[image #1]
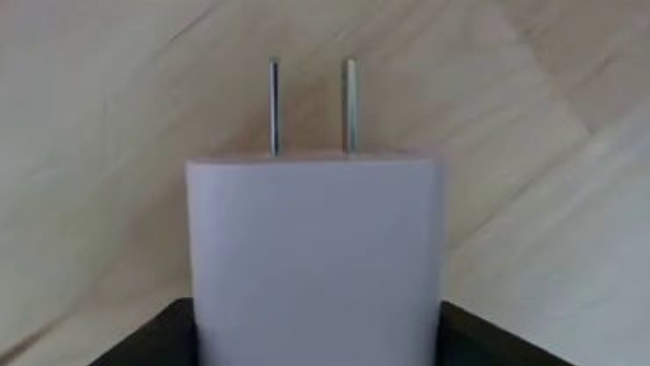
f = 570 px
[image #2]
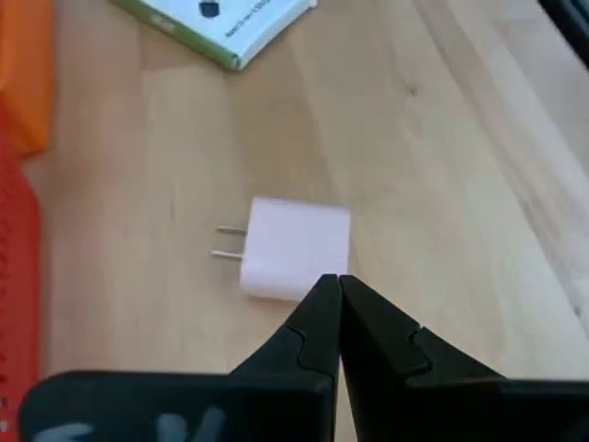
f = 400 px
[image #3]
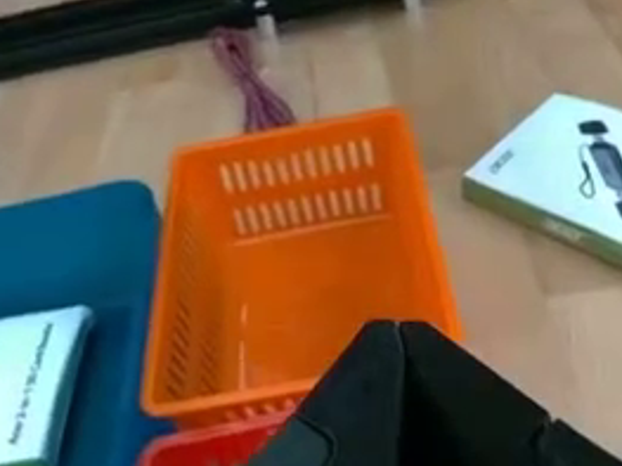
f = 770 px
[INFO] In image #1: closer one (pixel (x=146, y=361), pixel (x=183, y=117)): Pixel (x=146, y=361)
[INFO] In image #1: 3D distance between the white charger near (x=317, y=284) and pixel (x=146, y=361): 3 cm
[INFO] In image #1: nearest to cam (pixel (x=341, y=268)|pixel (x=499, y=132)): Pixel (x=341, y=268)
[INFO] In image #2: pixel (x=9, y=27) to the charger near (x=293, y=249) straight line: 16 cm
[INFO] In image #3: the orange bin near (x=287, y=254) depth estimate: 38 cm
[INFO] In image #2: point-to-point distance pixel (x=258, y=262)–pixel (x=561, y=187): 17 cm
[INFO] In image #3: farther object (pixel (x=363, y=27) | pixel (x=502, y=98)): Pixel (x=363, y=27)
